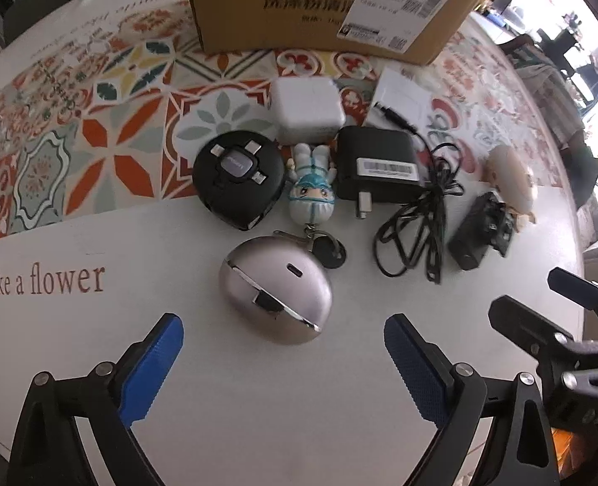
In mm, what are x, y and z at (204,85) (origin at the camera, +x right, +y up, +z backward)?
(-73, 126, -167)

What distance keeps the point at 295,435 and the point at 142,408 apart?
4.49 inches

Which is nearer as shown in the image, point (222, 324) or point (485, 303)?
point (222, 324)

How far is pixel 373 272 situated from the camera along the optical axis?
0.160 m

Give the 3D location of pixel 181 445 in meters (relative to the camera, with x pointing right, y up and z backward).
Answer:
(-0.078, -0.140, -0.122)

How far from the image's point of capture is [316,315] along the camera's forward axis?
0.411 ft

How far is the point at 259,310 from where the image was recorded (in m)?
0.118

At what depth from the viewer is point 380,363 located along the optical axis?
0.151 m

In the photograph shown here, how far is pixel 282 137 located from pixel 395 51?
0.155 metres

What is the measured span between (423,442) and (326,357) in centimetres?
12.8

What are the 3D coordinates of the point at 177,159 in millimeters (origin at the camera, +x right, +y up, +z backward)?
(-82, 57, -154)

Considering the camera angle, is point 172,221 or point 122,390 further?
point 172,221

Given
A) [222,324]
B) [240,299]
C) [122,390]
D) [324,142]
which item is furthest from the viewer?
[324,142]

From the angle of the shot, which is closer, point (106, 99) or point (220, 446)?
point (220, 446)

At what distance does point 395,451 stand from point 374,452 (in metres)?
0.020

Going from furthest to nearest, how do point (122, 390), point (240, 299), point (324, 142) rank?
point (324, 142) → point (240, 299) → point (122, 390)

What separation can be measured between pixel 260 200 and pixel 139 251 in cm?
8.5

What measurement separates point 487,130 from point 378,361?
0.263 metres

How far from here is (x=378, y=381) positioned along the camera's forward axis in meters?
0.149

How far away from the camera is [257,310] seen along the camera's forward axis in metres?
0.118

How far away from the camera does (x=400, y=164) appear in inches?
5.54

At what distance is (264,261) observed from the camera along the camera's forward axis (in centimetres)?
12.3

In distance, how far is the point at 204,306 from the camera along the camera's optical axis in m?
0.142
